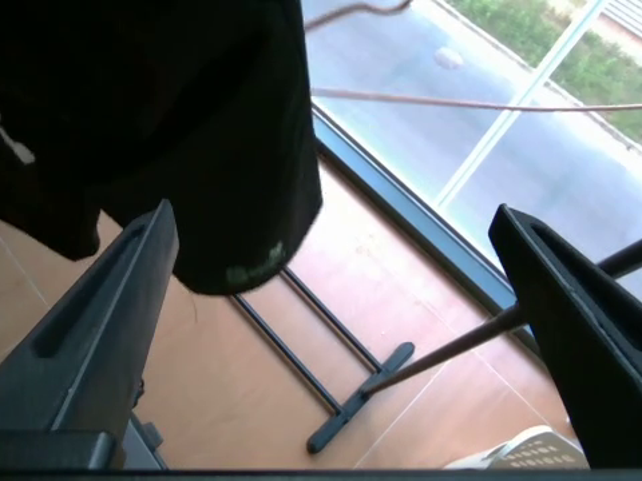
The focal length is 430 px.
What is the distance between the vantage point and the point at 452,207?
4.835ft

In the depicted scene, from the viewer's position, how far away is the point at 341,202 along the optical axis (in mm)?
1431

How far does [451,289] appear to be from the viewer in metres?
1.370

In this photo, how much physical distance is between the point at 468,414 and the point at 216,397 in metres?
0.700

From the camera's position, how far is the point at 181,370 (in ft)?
3.719

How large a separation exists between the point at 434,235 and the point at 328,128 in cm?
51.5

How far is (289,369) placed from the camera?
3.875ft

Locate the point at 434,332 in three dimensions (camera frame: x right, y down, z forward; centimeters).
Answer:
(33.8, 27.5, 130.9)

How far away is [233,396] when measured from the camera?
113.2cm

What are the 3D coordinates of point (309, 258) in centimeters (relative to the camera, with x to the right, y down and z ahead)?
(-3.6, 5.6, 133.6)

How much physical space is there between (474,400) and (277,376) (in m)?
0.563

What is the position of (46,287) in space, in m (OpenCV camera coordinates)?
(-0.750, 0.130, 1.139)

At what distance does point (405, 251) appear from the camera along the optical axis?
4.588ft

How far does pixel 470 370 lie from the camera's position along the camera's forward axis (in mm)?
1271

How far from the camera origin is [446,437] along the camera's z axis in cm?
118.1

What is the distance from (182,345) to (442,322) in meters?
0.762

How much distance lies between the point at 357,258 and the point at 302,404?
46.6 cm

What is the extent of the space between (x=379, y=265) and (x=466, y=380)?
416 millimetres
